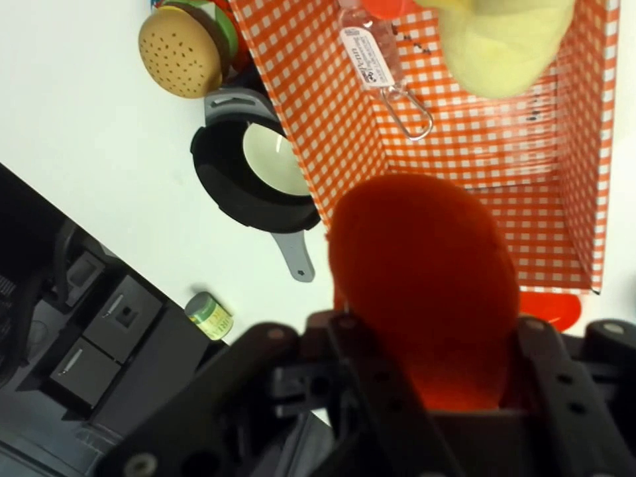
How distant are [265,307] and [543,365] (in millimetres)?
616

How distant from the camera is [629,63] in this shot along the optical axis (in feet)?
1.04

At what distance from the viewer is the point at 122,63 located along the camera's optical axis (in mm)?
453

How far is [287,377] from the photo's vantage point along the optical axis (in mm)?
118

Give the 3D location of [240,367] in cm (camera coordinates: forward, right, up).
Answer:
(10.8, -1.7, -2.9)

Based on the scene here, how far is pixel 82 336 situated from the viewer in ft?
7.79

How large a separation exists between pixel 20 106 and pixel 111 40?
19.5 centimetres

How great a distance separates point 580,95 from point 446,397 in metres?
0.22

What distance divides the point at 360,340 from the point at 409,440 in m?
0.04

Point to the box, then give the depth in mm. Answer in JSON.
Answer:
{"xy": [535, 238], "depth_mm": 362}

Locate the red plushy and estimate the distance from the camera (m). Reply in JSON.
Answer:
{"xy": [423, 279], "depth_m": 0.129}

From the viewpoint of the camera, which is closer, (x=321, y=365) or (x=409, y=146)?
(x=321, y=365)

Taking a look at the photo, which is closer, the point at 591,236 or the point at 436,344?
the point at 436,344

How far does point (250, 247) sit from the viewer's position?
605 mm

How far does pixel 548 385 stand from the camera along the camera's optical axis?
96mm

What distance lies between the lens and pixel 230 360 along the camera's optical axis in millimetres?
110

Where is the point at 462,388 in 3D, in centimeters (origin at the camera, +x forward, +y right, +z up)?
(12.0, 3.5, -3.7)

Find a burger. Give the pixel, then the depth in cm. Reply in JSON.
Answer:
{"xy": [181, 52], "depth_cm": 34.4}

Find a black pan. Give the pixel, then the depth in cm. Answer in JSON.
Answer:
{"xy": [240, 192], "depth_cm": 42.3}

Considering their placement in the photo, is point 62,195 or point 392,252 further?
point 62,195

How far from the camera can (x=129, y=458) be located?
0.270 ft
